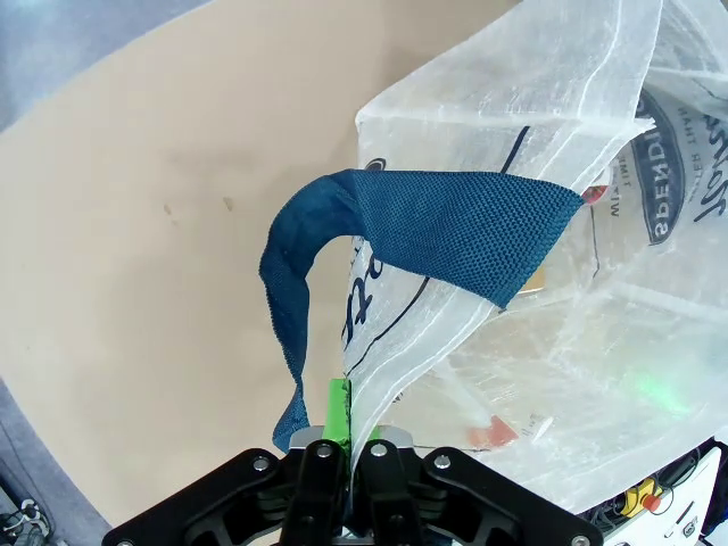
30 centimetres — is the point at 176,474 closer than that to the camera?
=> No.
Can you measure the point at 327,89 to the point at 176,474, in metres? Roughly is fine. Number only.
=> 0.44
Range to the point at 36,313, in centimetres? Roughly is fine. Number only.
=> 34
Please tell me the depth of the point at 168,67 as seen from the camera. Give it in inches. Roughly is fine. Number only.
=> 12
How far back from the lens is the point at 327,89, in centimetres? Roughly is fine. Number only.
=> 33
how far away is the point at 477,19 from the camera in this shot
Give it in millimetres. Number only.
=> 325
